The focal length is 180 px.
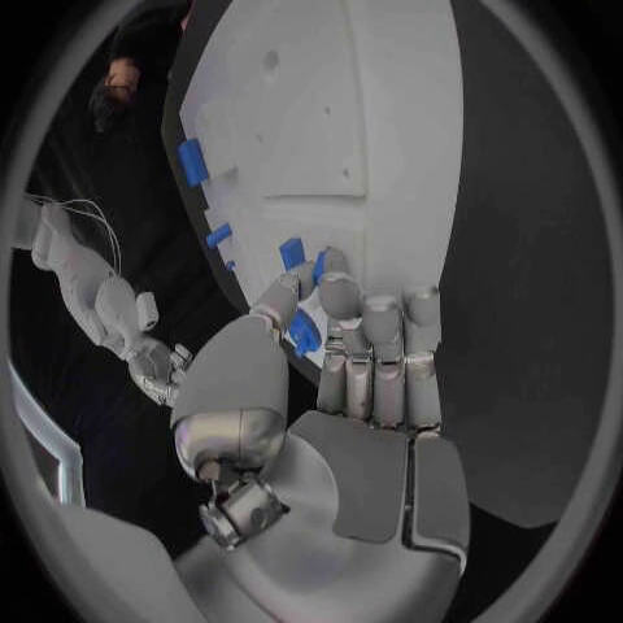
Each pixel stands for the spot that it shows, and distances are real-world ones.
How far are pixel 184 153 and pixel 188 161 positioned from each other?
12 mm

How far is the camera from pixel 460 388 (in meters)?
0.125

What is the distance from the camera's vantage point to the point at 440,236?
0.267 ft

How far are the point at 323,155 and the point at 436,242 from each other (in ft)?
0.260

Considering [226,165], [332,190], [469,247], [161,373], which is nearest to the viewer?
[469,247]

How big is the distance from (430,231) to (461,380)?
0.112 meters

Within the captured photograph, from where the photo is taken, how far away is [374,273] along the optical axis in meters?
0.126

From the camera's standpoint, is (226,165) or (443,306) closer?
(443,306)

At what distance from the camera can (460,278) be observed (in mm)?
86

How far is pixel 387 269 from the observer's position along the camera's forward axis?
0.117 meters

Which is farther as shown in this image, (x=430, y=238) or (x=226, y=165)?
(x=226, y=165)

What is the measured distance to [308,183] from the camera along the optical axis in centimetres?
11.1

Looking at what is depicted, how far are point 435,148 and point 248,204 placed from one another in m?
0.193

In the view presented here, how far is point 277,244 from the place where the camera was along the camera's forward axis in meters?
0.179

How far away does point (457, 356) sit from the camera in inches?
4.45

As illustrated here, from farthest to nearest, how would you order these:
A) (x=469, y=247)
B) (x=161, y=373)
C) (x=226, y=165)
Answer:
1. (x=161, y=373)
2. (x=226, y=165)
3. (x=469, y=247)

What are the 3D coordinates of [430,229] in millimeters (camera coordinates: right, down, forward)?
(65, -37, 83)

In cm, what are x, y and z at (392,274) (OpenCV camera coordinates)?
(5.4, -2.1, 11.6)

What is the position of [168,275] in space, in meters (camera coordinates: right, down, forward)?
(-0.987, -0.192, 0.926)

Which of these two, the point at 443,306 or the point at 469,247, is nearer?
the point at 469,247

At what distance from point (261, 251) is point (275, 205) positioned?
7.5 centimetres

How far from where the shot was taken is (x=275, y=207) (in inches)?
6.24

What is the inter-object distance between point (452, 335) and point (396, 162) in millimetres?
103
